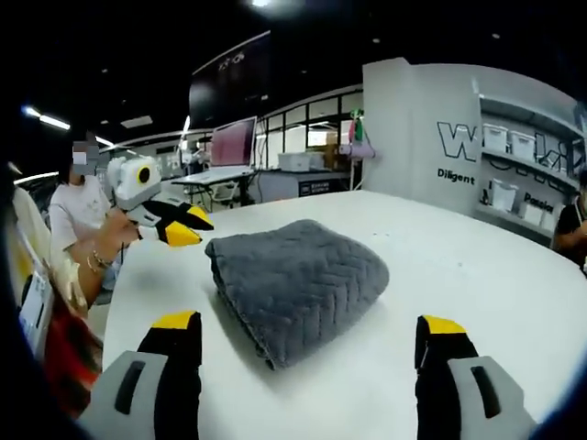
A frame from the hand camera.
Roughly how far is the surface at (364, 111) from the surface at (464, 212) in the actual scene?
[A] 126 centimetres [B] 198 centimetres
B
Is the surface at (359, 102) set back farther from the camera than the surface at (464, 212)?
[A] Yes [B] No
A
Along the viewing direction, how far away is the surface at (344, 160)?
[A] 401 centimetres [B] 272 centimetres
B
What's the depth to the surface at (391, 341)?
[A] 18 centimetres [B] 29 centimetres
A
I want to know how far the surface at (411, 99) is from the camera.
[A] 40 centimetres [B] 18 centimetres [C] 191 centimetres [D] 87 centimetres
C
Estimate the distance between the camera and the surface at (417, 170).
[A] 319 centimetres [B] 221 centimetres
B
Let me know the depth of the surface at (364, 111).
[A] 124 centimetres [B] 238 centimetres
B
